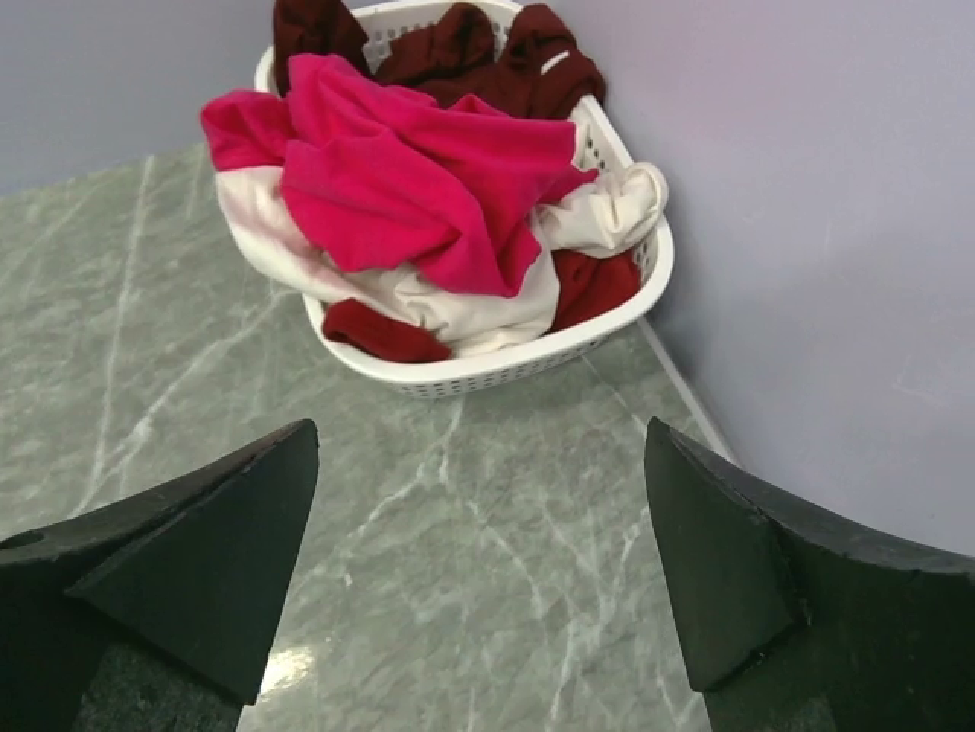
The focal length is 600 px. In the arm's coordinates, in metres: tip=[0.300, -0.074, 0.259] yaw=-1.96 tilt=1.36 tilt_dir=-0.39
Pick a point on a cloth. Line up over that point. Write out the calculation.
Cloth: at (540, 77)
Going straight down, the gripper lands at: (492, 583)
Offset right in the picture ≈ 0.036 m
Offset up in the picture ≈ 0.368 m
Picture right, in the arm's axes = (cos(yaw), sin(yaw)) = (cos(-1.96), sin(-1.96)) = (-0.379, -0.925)
Picture up, in the arm's axes = (-sin(yaw), cos(yaw)) = (0.925, -0.379)
Move = offset right * picture right + offset up * picture up = 0.036 * (-0.379, -0.925) + 0.368 * (0.925, -0.379) = (0.327, -0.173) m
Goal = tip + move = (0.300, -0.074) + (0.327, -0.173) = (0.627, -0.247) m
Length of the move = sqrt(0.327^2 + (-0.173)^2) = 0.370 m
Lined up already (within 0.02 m)? 0.370 >= 0.02, so no
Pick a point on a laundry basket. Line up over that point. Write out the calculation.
Laundry basket: at (428, 380)
Going straight down, the gripper lands at: (492, 583)
Offset right in the picture ≈ -0.037 m
Offset up in the picture ≈ 0.100 m
Picture right, in the arm's axes = (cos(yaw), sin(yaw)) = (cos(-1.96), sin(-1.96)) = (-0.379, -0.925)
Picture up, in the arm's axes = (-sin(yaw), cos(yaw)) = (0.925, -0.379)
Move = offset right * picture right + offset up * picture up = -0.037 * (-0.379, -0.925) + 0.100 * (0.925, -0.379) = (0.107, -0.004) m
Goal = tip + move = (0.300, -0.074) + (0.107, -0.004) = (0.407, -0.078) m
Length of the move = sqrt(0.107^2 + (-0.004)^2) = 0.107 m
Lined up already (within 0.02 m)? 0.107 >= 0.02, so no
